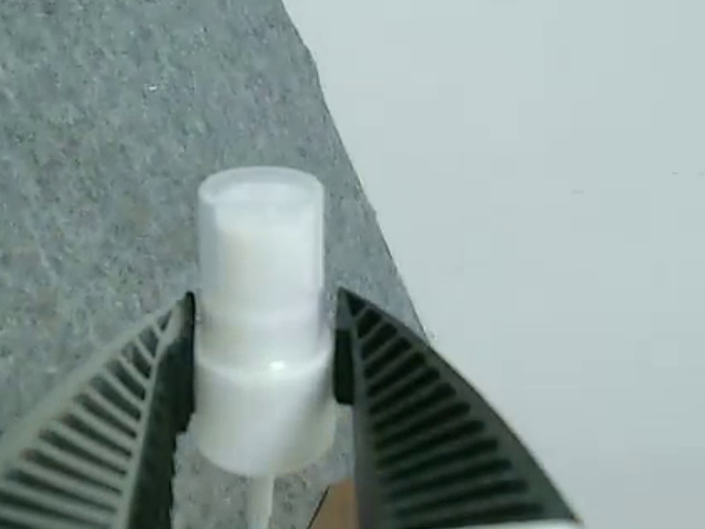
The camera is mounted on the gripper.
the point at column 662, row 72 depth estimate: 19 inches
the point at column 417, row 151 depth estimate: 22 inches
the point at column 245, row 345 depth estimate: 5 inches
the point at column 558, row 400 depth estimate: 24 inches
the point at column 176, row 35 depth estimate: 14 inches
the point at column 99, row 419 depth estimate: 4 inches
